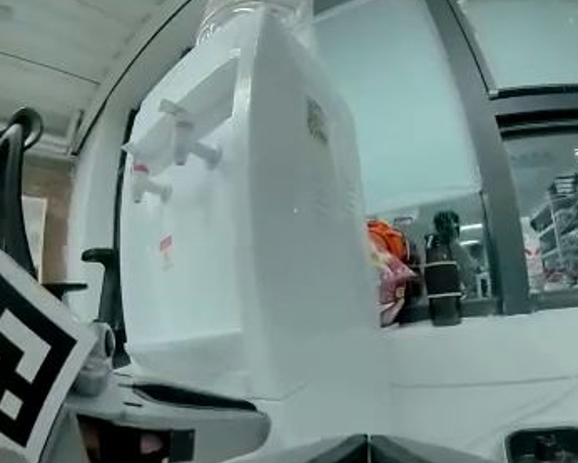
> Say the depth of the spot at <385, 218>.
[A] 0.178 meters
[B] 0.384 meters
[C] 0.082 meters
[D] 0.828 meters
[D] 0.828 meters
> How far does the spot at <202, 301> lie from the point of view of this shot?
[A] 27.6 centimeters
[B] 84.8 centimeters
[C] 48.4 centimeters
[A] 27.6 centimeters
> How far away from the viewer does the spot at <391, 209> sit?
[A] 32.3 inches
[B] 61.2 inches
[A] 32.3 inches
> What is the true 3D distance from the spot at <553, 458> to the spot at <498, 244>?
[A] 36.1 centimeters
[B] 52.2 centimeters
[B] 52.2 centimeters
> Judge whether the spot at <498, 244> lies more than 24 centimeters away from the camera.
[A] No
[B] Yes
[B] Yes
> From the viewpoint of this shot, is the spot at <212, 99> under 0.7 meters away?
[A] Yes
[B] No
[A] Yes
